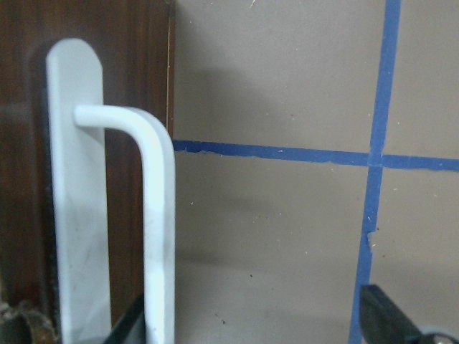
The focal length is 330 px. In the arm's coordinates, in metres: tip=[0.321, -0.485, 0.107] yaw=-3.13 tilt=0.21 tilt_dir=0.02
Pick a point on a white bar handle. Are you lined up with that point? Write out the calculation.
White bar handle: pixel (154, 215)
Going straight down, the gripper lands at: (275, 230)
Gap right in the image ≈ -0.028 m
Gap up in the image ≈ 0.048 m
Image right, in the arm's axes = (cos(yaw), sin(yaw)) = (cos(-3.13), sin(-3.13)) = (-1.000, -0.012)
Image up, in the arm's axes = (-sin(yaw), cos(yaw)) = (0.012, -1.000)
Move = gap right · image right + gap up · image up = -0.028 · (-1.000, -0.012) + 0.048 · (0.012, -1.000) = (0.029, -0.048) m
Target = tip + move = (0.321, -0.485) + (0.029, -0.048) = (0.350, -0.533) m
Length of the move = √(0.029² + (-0.048)²) = 0.056 m
Lined up (within 0.02 m)? 0.056 ≥ 0.02, so no
